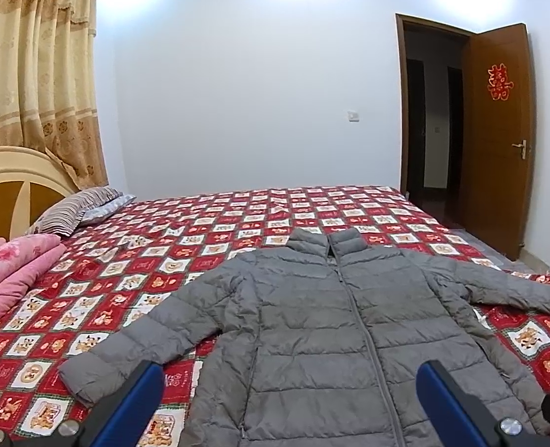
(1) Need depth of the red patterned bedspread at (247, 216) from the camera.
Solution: Approx. 1.2 m.
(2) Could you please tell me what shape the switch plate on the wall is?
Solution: The switch plate is roughly square.
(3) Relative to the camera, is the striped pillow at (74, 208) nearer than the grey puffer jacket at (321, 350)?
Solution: No.
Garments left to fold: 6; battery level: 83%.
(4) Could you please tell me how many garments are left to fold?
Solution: There are 6 garments left to fold.
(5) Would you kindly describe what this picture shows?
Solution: A grey puffer jacket is spread out on a bed with a red checked, patterned cover, in a room with white walls, gold curtains and an open brown door.
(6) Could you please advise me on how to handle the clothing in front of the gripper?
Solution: Grip the fabric gently, avoiding snags.
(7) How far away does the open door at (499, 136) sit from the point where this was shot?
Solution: Approx. 2.0 m.
